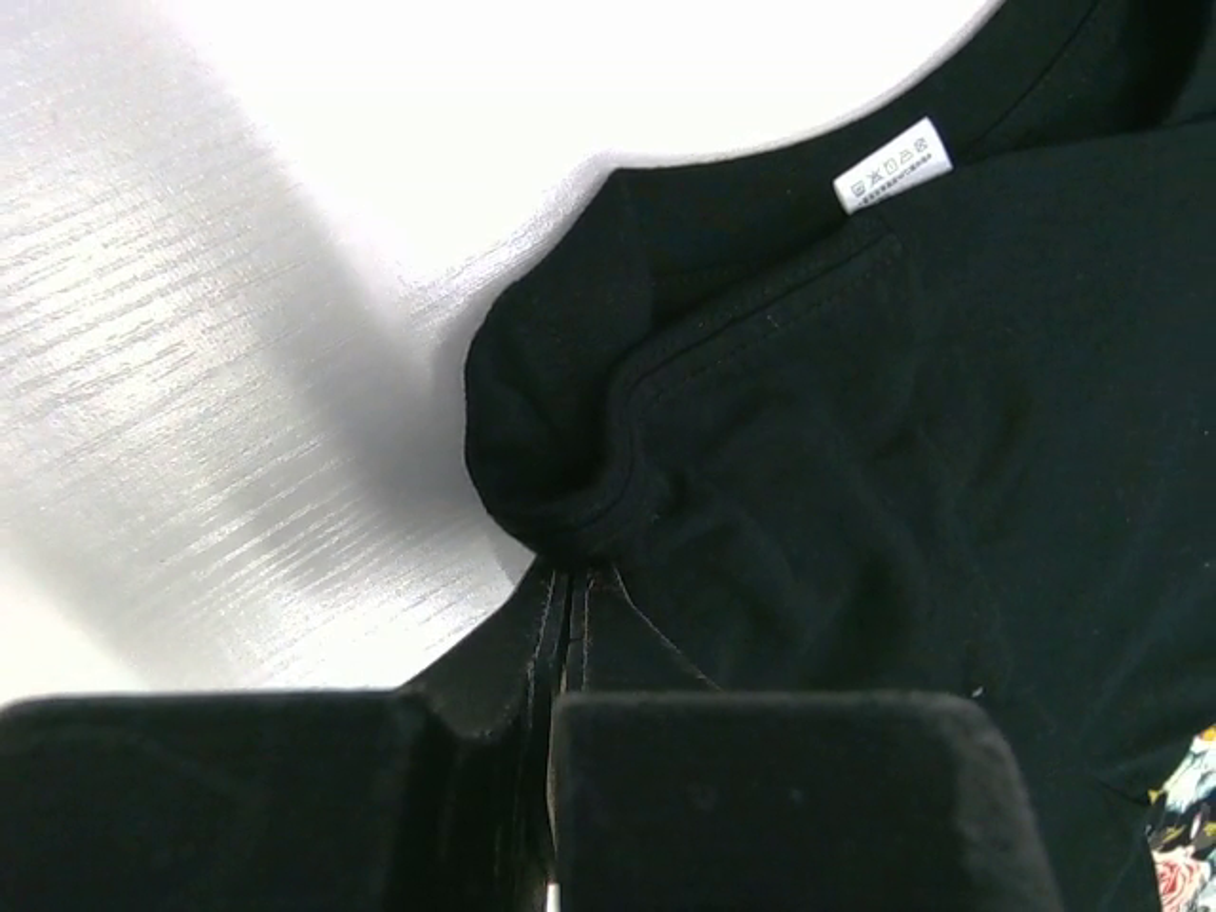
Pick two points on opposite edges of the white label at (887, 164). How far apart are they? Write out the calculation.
True size ≈ 1.0 cm
Endpoints: (879, 148), (900, 191)
Size in pixels = √((900 − 879)² + (191 − 148)²) = 48 px
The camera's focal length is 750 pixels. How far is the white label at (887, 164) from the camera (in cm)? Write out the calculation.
Depth = focal length × true size ÷ size in pixels = 750 × 1.0 ÷ 48 = 15.6 cm
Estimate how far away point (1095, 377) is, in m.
0.19
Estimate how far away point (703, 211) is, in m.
0.15
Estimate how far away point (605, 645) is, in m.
0.09
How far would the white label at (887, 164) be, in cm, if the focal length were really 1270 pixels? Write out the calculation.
Depth = focal length × true size ÷ size in pixels = 1270 × 1.0 ÷ 48 = 26.5 cm
